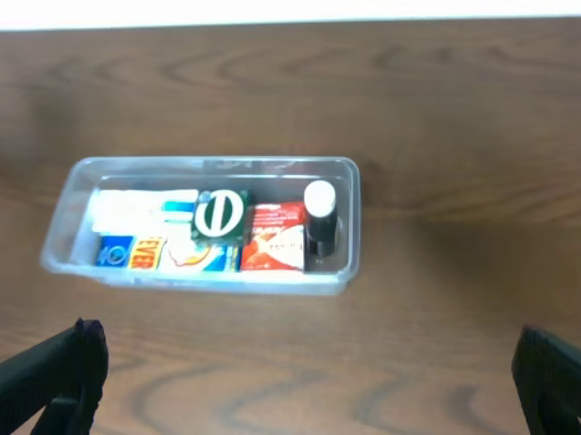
The length of the container at [275, 176] is about thirty-three centimetres.
To fit around the container at [275, 176], the fingers should spread sixteen centimetres.
